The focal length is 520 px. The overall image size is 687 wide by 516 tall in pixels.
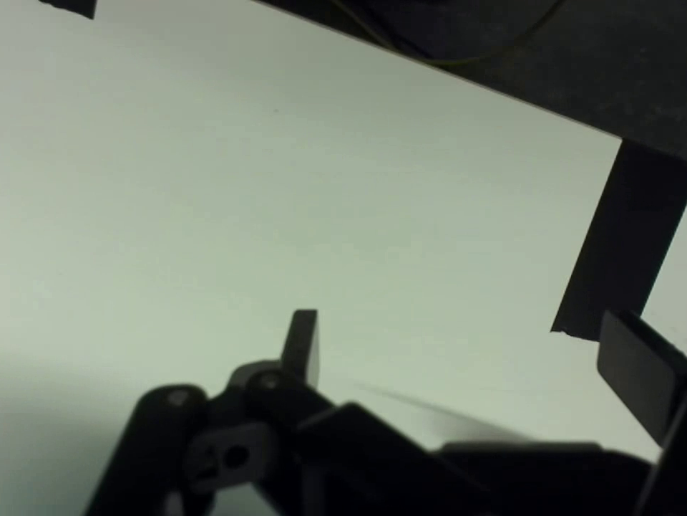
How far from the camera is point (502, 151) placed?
0.280m

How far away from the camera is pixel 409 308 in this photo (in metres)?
0.300

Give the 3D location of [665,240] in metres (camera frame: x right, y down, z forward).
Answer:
(0.187, -0.010, 0.301)

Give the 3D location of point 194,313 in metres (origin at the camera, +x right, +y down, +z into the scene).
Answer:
(-0.082, 0.031, 0.291)

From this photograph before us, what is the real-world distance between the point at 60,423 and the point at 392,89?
0.856 ft

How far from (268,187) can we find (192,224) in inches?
1.77

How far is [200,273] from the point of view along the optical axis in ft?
0.937

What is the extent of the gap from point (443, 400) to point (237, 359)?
125 mm

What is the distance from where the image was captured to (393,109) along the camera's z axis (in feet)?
0.888

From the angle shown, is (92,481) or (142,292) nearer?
(142,292)

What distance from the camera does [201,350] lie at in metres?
0.297

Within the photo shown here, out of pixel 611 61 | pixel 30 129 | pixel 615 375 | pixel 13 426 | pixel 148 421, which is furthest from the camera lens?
pixel 611 61

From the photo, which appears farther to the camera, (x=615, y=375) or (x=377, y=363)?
(x=377, y=363)

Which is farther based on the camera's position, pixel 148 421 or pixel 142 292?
pixel 142 292

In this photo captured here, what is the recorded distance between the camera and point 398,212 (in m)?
0.285

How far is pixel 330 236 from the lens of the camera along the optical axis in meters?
0.285

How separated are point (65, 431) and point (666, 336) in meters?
0.361

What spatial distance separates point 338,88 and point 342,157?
0.112 ft

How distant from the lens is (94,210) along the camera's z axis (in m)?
0.273

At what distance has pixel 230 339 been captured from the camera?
0.297 metres

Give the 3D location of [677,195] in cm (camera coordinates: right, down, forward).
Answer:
(19.0, -3.6, 29.5)

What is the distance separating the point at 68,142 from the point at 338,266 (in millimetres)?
149

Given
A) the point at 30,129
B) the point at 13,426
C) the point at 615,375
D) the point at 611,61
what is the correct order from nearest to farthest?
the point at 615,375
the point at 30,129
the point at 13,426
the point at 611,61
